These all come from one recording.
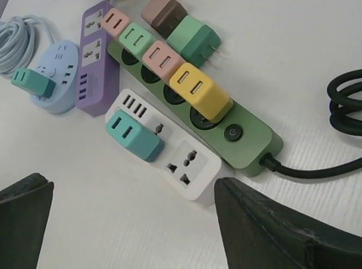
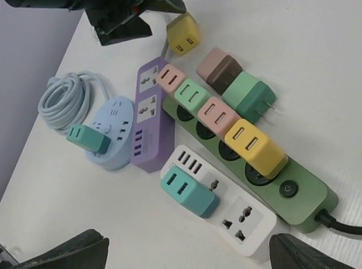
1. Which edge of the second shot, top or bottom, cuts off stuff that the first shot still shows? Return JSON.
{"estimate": "bottom"}
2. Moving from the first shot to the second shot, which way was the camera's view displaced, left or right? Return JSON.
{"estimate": "left"}
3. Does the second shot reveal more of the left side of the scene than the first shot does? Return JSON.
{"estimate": "yes"}
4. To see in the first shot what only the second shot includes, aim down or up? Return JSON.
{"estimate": "up"}
